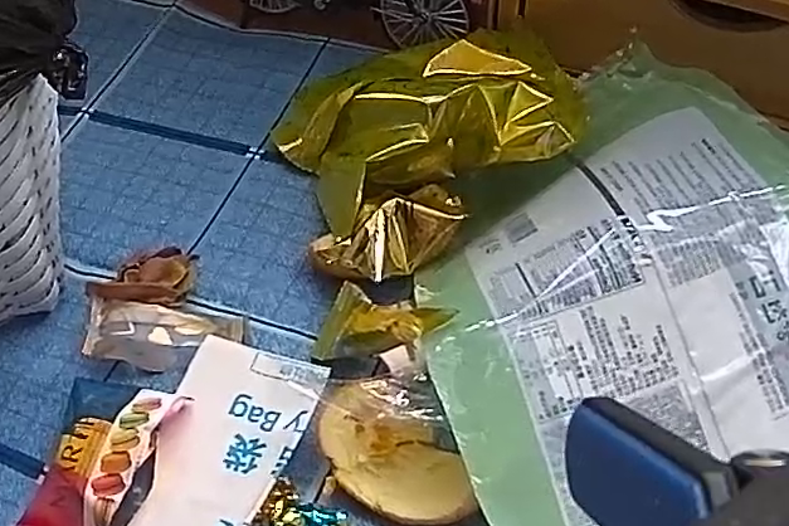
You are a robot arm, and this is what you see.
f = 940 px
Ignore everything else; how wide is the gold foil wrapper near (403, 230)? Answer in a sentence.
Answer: From the image, the width of the gold foil wrapper near (403, 230) is estimated at 1.4 inches.
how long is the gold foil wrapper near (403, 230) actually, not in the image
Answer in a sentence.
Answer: The longest measurement of the gold foil wrapper near (403, 230) is around 2.9 inches.
